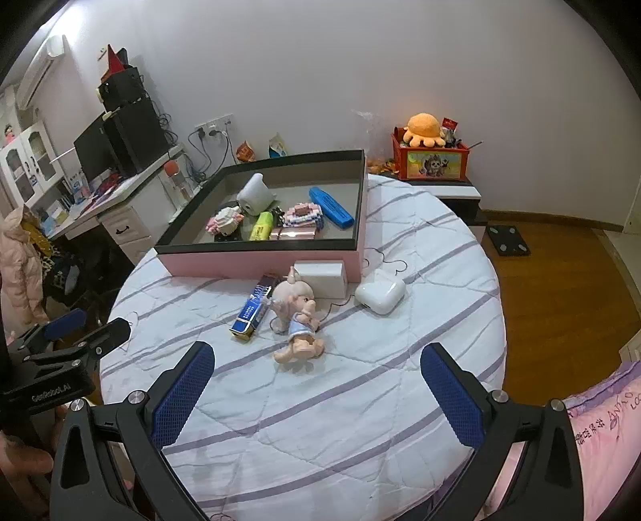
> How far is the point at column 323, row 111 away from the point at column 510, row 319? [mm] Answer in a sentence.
Going straight from the point at column 323, row 111 to the point at column 510, row 319 covers 1294 millimetres.
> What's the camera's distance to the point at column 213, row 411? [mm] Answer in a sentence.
The point at column 213, row 411 appears at a camera distance of 191 millimetres.
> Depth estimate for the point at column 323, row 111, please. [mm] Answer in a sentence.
The range from the camera to the point at column 323, row 111 is 986 millimetres.
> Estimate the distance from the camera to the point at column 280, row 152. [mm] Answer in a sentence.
The camera is separated from the point at column 280, row 152 by 1070 millimetres.
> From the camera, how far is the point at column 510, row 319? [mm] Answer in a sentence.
Looking through the camera, the point at column 510, row 319 is about 851 millimetres away.
